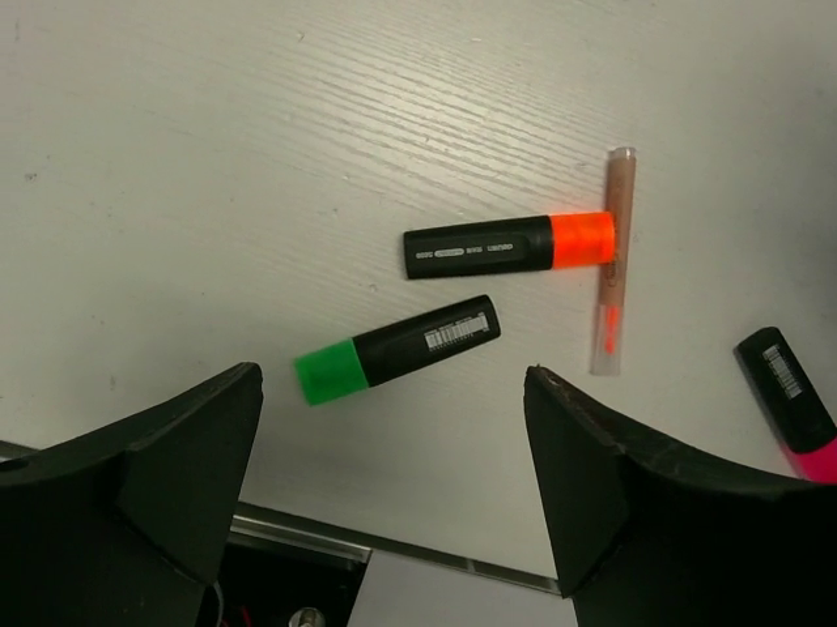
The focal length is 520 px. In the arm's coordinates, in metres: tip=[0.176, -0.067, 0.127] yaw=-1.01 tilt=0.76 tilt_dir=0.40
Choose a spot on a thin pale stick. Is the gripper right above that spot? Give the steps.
Thin pale stick: at (611, 278)
Spot straight below the gripper: (367, 319)
Gap right in the image ≈ 0.127 m
Gap up in the image ≈ 0.020 m
Image right, in the arm's axes = (cos(yaw), sin(yaw)) = (cos(-1.01), sin(-1.01)) = (0.532, -0.847)
Image up, in the arm's axes = (-sin(yaw), cos(yaw)) = (0.847, 0.532)
Move = gap right × image right + gap up × image up = 0.127 × (0.532, -0.847) + 0.020 × (0.847, 0.532) = (0.085, -0.097) m
Target = tip + move = (0.176, -0.067) + (0.085, -0.097) = (0.261, -0.164) m
Length of the move = √(0.085² + (-0.097)²) = 0.129 m
Lined up (within 0.02 m)? 0.129 ≥ 0.02, so no
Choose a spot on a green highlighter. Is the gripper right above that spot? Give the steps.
Green highlighter: at (392, 352)
Spot straight below the gripper: (367, 319)
Gap right in the image ≈ 0.012 m
Gap up in the image ≈ -0.015 m
Image right, in the arm's axes = (cos(yaw), sin(yaw)) = (cos(-1.01), sin(-1.01)) = (0.532, -0.847)
Image up, in the arm's axes = (-sin(yaw), cos(yaw)) = (0.847, 0.532)
Move = gap right × image right + gap up × image up = 0.012 × (0.532, -0.847) + (-0.015) × (0.847, 0.532) = (-0.006, -0.018) m
Target = tip + move = (0.176, -0.067) + (-0.006, -0.018) = (0.170, -0.085) m
Length of the move = √((-0.006)² + (-0.018)²) = 0.019 m
Lined up (within 0.02 m)? 0.019 < 0.02, so yes
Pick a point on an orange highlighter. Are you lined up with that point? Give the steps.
Orange highlighter: at (510, 244)
Spot straight below the gripper: (367, 319)
Gap right in the image ≈ 0.070 m
Gap up in the image ≈ 0.038 m
Image right, in the arm's axes = (cos(yaw), sin(yaw)) = (cos(-1.01), sin(-1.01)) = (0.532, -0.847)
Image up, in the arm's axes = (-sin(yaw), cos(yaw)) = (0.847, 0.532)
Move = gap right × image right + gap up × image up = 0.070 × (0.532, -0.847) + 0.038 × (0.847, 0.532) = (0.069, -0.039) m
Target = tip + move = (0.176, -0.067) + (0.069, -0.039) = (0.245, -0.106) m
Length of the move = √(0.069² + (-0.039)²) = 0.079 m
Lined up (within 0.02 m)? 0.079 ≥ 0.02, so no
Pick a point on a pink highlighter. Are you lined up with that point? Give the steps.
Pink highlighter: at (791, 399)
Spot straight below the gripper: (367, 319)
Gap right in the image ≈ 0.234 m
Gap up in the image ≈ -0.047 m
Image right, in the arm's axes = (cos(yaw), sin(yaw)) = (cos(-1.01), sin(-1.01)) = (0.532, -0.847)
Image up, in the arm's axes = (-sin(yaw), cos(yaw)) = (0.847, 0.532)
Move = gap right × image right + gap up × image up = 0.234 × (0.532, -0.847) + (-0.047) × (0.847, 0.532) = (0.085, -0.223) m
Target = tip + move = (0.176, -0.067) + (0.085, -0.223) = (0.261, -0.290) m
Length of the move = √(0.085² + (-0.223)²) = 0.239 m
Lined up (within 0.02 m)? 0.239 ≥ 0.02, so no
